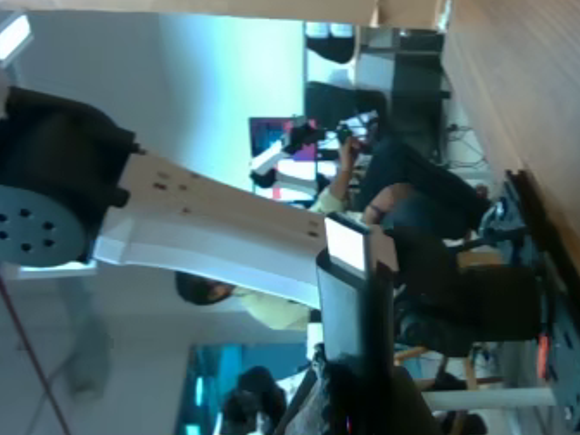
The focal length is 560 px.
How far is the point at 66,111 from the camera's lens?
36.9cm

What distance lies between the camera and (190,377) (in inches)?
164.55

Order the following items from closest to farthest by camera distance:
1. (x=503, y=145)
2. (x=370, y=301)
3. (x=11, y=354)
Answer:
(x=370, y=301) < (x=503, y=145) < (x=11, y=354)

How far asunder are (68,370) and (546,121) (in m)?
4.085

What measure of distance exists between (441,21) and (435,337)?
0.594 m

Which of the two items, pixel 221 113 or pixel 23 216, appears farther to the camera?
pixel 221 113

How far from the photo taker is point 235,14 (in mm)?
835

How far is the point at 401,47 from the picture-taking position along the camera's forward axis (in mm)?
3313

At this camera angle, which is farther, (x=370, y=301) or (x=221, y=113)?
(x=221, y=113)

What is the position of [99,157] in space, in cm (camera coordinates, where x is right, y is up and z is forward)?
(-11.6, 3.7, 36.5)

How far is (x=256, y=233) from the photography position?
0.372m

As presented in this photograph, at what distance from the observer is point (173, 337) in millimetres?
4368

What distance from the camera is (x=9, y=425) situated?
11.947 feet

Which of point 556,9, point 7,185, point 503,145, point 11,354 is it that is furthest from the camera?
point 11,354

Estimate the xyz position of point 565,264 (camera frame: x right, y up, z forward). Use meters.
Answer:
(0.228, -0.040, 0.438)

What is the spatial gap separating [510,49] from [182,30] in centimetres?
318.4

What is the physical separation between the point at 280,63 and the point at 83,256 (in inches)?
131.46

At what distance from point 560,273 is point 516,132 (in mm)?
193

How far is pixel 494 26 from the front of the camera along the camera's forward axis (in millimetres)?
634

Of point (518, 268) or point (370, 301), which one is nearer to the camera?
point (370, 301)

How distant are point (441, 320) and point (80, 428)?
12.794ft

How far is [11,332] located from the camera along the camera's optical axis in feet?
12.639

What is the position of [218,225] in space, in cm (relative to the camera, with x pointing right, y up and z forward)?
(-4.4, -0.4, 36.6)
